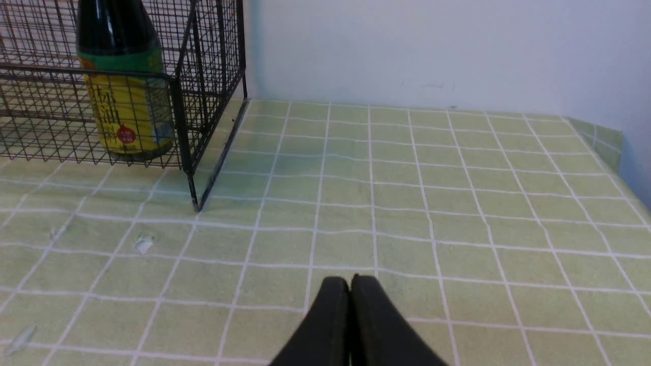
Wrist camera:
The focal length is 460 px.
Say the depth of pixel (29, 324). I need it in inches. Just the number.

11.6

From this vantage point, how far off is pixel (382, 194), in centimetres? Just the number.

43.6

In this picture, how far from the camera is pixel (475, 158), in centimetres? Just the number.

50.2

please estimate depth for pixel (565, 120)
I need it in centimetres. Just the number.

59.4

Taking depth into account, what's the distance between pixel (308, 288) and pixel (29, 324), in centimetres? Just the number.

18.0

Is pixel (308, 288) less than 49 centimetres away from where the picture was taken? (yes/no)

yes

